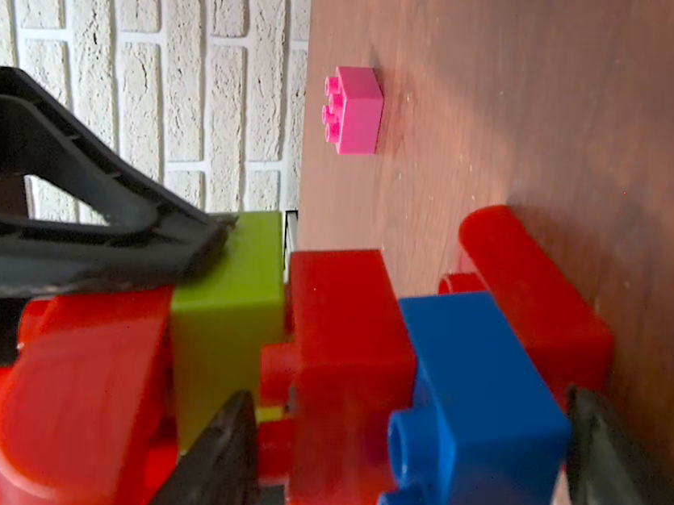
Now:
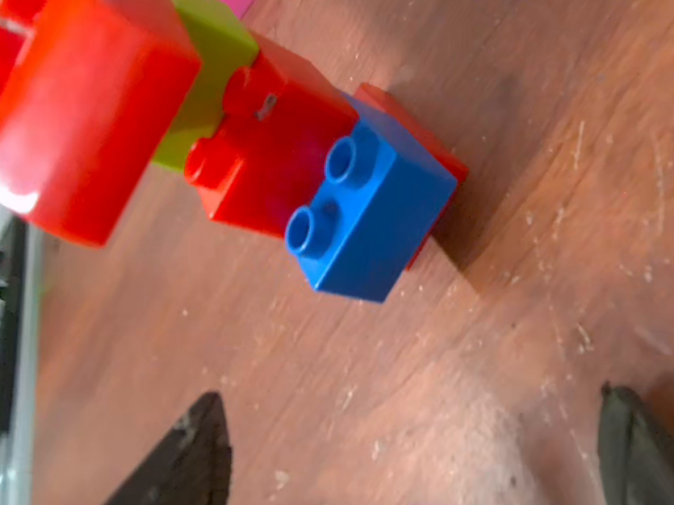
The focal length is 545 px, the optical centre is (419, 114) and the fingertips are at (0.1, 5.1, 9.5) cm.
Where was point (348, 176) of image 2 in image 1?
[408, 475]
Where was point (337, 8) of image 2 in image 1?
[442, 108]
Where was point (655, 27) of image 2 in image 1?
out of view
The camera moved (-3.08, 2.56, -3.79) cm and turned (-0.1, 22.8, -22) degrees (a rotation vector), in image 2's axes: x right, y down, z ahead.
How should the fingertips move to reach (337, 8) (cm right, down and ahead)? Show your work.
In image 1: (442, 108)
Lens distortion: small
Without the rotation = (442, 108) rotated by (0.1, -22.8, 22) degrees = (223, 73)
Parallax in x = 223 - 337 = -114 px
Pixels from centre = 223 - 419 = -196 px
Depth = (focal length * move right - pixels from centre * move ahead) / parallax = (545 * (-3.08) - (-196) * (-3.79)) / (-114) = (-1678.6 - 742.84) / (-114) = -2421.44 / (-114) = 21.2 cm
Right of the camera ≈ -3.2 cm
Down from the camera ≈ -3.8 cm
From the fingertips = (right, down, depth) - fingertips = (-3.2, -3.8, 21.2) - (0.1, 5.1, 9.5) = (-3.3, -8.9, 11.7) cm
Would the fingertips close on that exact spot? no
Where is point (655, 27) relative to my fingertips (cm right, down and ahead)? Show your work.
In image 1: out of view, so can't triangulate
Estimated depth ≈ 11.3 cm
Right of the camera = (x - centre x) * depth / focal length = (655 - 419) * 11.3 / 545 = 4.9 cm
Down from the camera = (y - centre y) * depth / focal length = (27 - 114) * 11.3 / 545 = -1.8 cm
From the fingertips = (right, down, depth) - fingertips = (4.9, -1.8, 11.3) - (0.1, 5.1, 9.5) = (4.8, -6.9, 1.8) cm
Would the fingertips close on that exact spot? no
